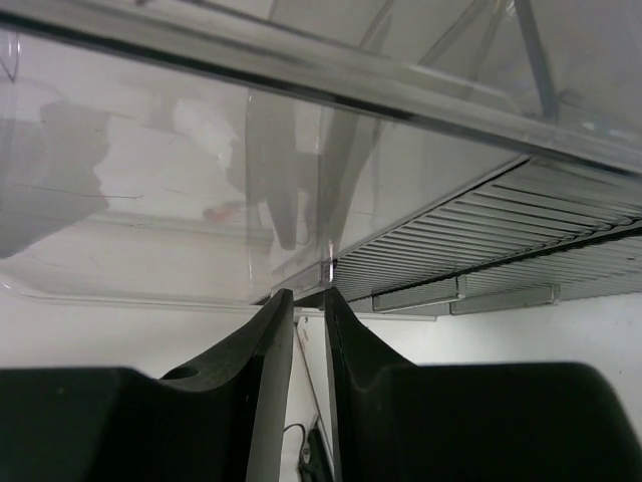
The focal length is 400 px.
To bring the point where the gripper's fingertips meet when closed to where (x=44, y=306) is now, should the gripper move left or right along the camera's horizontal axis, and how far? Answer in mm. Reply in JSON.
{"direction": "left", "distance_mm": 398}

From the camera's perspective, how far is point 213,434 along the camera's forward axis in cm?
5.2

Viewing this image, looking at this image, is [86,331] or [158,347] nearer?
[86,331]

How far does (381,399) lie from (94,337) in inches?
27.42

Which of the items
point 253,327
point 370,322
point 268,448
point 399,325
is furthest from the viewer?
point 370,322

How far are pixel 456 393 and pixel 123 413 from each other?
0.027m

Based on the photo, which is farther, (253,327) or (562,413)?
(253,327)

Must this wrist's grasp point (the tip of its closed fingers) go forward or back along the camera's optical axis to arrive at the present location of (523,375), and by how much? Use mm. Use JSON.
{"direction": "back", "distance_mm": 116}

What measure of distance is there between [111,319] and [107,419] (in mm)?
664

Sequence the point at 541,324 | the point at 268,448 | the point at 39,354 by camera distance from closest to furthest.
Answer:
the point at 268,448, the point at 541,324, the point at 39,354

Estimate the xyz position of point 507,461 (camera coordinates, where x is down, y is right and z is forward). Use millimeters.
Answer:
(16, 13, 29)

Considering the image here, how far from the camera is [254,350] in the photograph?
0.086m

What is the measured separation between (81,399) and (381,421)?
0.080 feet

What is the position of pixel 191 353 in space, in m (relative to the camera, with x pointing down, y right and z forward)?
(0.190, -0.228, 0.684)

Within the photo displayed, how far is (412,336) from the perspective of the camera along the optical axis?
360mm

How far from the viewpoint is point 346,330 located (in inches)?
3.84

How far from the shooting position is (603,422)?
0.030 meters

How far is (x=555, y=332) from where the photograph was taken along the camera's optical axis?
22.7 centimetres

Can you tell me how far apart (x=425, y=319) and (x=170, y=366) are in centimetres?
50.8

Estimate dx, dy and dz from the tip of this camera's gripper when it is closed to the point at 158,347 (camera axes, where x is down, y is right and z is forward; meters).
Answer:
(0.154, -0.268, 0.508)

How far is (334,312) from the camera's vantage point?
0.112 meters

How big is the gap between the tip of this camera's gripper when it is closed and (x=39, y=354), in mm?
633

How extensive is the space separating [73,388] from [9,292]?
2.172ft

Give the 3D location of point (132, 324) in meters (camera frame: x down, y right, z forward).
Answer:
(0.128, -0.301, 0.624)

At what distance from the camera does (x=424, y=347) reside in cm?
34.2

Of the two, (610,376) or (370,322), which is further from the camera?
(370,322)

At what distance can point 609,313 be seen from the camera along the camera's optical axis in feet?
0.655
